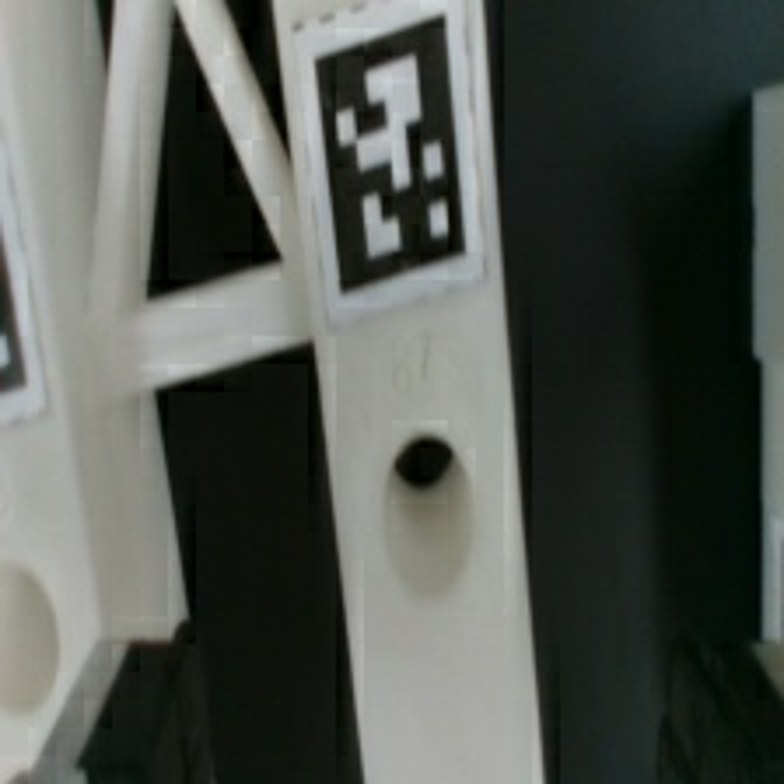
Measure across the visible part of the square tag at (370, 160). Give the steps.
Actual size: about 2.5 cm
Edges: (308, 164), (472, 155)
Size in the image = sqrt((472 - 308)^2 + (164 - 155)^2) = 164 px
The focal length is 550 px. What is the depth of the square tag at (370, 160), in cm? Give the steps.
Distance = focal length * actual size / size in the image = 550 * 2.5 / 164 = 8.4 cm
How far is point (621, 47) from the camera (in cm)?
11.0
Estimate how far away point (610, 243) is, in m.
0.115
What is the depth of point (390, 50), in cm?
8.2
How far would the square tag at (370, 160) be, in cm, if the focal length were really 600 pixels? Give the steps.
Distance = focal length * actual size / size in the image = 600 * 2.5 / 164 = 9.1 cm
